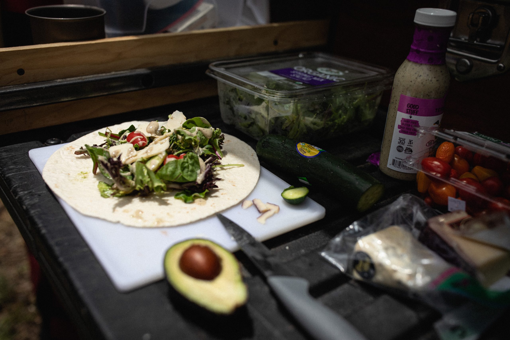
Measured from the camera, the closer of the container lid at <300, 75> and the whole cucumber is the whole cucumber.
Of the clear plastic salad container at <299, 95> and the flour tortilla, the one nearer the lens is the flour tortilla.
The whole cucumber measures 4.1 centimetres across.
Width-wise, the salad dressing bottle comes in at 5.8 centimetres.
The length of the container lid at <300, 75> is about 26.3 centimetres.
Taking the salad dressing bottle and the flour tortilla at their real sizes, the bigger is the flour tortilla.
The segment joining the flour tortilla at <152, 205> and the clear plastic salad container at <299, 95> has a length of 23.9 centimetres.
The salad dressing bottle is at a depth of 60.4 centimetres.
